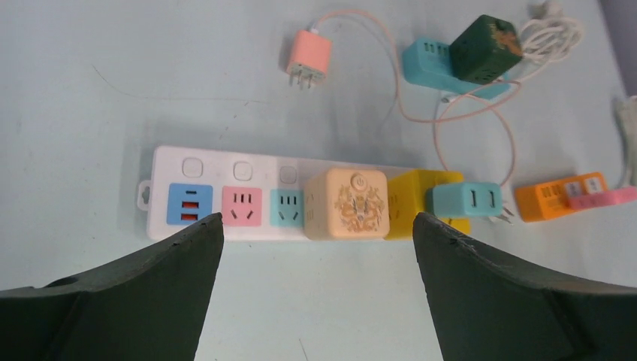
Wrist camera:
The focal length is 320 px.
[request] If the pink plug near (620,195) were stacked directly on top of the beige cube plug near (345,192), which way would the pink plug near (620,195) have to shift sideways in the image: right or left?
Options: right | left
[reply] left
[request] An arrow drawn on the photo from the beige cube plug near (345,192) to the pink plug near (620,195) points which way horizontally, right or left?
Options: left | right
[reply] right
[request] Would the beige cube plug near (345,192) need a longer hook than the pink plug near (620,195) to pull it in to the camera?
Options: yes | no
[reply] no
